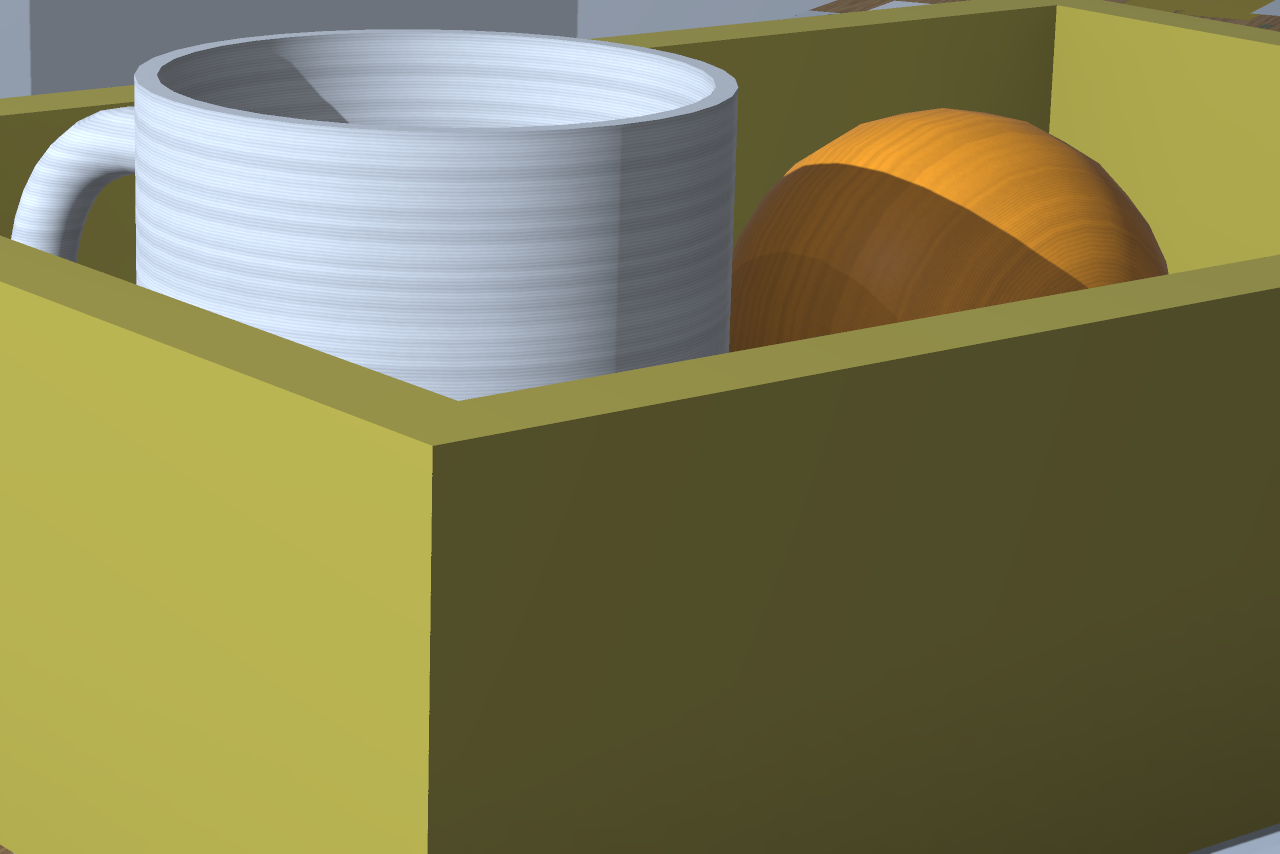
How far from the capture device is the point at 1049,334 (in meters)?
0.419

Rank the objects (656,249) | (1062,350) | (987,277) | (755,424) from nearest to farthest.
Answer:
(755,424), (1062,350), (656,249), (987,277)

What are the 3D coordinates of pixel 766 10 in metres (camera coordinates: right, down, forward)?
(0.144, -0.473, 3.969)

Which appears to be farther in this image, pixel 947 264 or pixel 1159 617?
pixel 947 264

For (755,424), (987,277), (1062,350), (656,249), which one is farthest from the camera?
(987,277)

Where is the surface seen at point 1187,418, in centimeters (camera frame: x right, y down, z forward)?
(6.9, -0.1, 43.9)

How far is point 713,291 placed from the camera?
46.6 centimetres

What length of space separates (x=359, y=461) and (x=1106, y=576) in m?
0.109

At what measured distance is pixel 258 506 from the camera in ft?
1.279

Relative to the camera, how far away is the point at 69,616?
1.401ft

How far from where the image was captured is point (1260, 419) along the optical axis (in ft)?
1.470

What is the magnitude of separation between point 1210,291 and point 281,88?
14.2 cm

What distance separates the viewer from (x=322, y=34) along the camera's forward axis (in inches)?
19.89

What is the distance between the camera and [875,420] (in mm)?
403

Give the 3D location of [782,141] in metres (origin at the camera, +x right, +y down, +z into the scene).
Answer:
(0.026, -0.052, 0.640)

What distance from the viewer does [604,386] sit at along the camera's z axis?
387 millimetres

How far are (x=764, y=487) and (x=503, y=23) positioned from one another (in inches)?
140.79

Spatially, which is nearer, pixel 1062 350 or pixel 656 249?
pixel 1062 350

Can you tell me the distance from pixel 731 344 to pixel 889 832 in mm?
137

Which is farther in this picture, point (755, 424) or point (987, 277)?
point (987, 277)

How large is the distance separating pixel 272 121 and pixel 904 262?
0.395 ft

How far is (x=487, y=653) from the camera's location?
1.224 ft
